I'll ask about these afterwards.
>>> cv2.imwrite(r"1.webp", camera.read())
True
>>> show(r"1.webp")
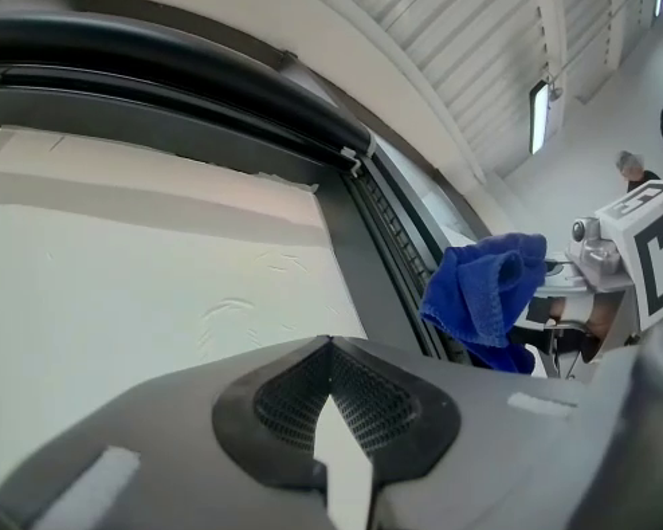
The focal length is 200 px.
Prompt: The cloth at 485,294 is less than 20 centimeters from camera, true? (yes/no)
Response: yes

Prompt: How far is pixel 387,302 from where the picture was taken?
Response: about 19.6 centimeters

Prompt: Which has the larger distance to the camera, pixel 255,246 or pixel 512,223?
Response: pixel 512,223

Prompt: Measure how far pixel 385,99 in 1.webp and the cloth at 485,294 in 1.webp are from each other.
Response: about 133.7 centimeters

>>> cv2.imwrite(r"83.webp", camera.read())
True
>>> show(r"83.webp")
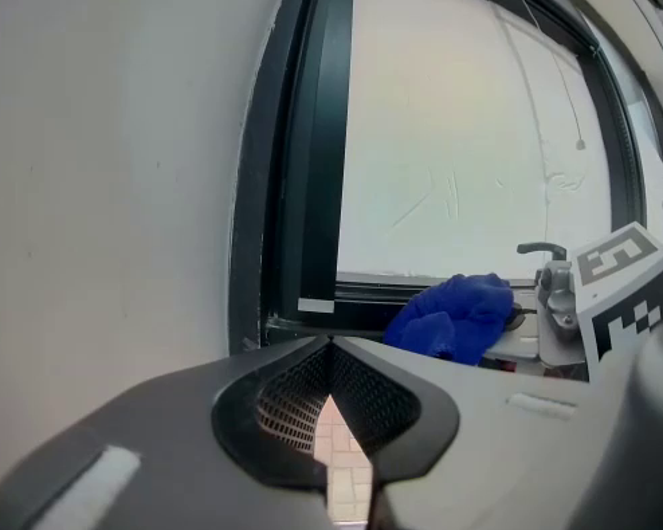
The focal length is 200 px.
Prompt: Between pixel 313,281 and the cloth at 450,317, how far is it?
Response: about 11.8 centimeters

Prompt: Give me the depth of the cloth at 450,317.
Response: about 14.6 centimeters

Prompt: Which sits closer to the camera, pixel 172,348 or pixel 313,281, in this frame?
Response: pixel 172,348

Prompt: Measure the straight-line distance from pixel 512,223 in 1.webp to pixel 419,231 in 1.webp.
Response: about 270.9 centimeters

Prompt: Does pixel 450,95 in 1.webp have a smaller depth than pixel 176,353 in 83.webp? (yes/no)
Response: no

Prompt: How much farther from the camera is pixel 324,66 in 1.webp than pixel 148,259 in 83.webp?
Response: 62.4 centimeters

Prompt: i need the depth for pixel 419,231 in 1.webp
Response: about 20.3 centimeters

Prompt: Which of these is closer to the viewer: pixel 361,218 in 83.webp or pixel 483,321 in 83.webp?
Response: pixel 483,321 in 83.webp

